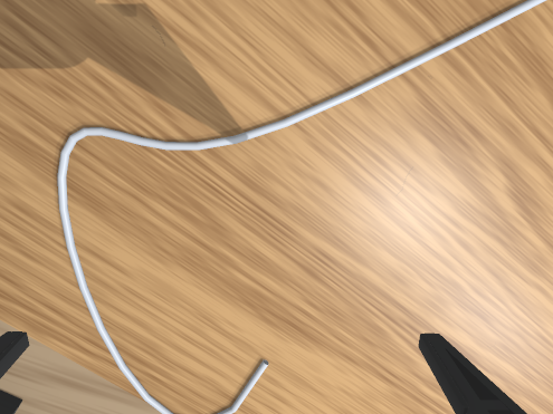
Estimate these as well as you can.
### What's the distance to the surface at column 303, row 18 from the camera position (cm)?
About 17.9 cm.

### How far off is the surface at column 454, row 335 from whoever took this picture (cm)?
About 23.6 cm.

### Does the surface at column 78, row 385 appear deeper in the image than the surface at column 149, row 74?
Yes.

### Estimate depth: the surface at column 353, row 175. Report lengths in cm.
About 20.3 cm.

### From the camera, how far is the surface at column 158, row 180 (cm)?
About 19.9 cm.

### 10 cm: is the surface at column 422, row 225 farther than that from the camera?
Yes.

